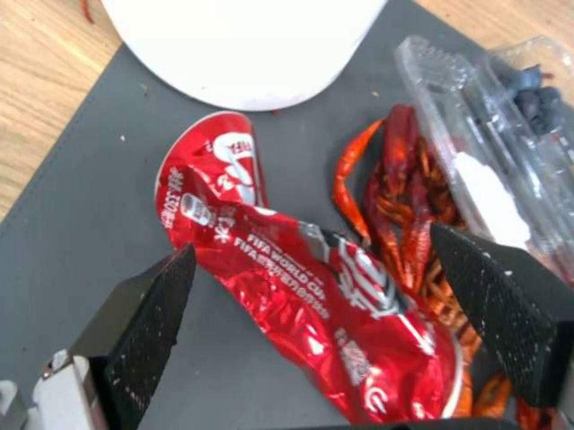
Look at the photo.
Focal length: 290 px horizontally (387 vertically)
(1) depth check: the surface at (165, 119) vs the surface at (270, 260), which is farther
Use a full sentence.
Solution: Out of the surface at (165, 119) and the surface at (270, 260), the one further from the camera is the surface at (165, 119).
(2) Order the surface at (106, 230) and the surface at (431, 329) by distance to the camera: which is closest? Use a full sentence.
Solution: The surface at (106, 230) and the surface at (431, 329) differ in depth, and the closer of them is the surface at (431, 329).
(3) Identify the one closer to the camera: the crushed red can at (299, 286) or the surface at (163, 340). Use a full sentence.
Solution: Weighing the crushed red can at (299, 286) against the surface at (163, 340) for camera distance, the nearer is the surface at (163, 340).
(4) Range to the surface at (6, 78)? I need it in cm. Use a full sentence.
Solution: The distance from the camera to the surface at (6, 78) is 16.7cm.
(5) Checking: how far is the surface at (165, 119) from the crushed red can at (299, 286)? I need it in cm. Use a full sentence.
Solution: The direct distance between the surface at (165, 119) and the crushed red can at (299, 286) works out to 11.7cm.
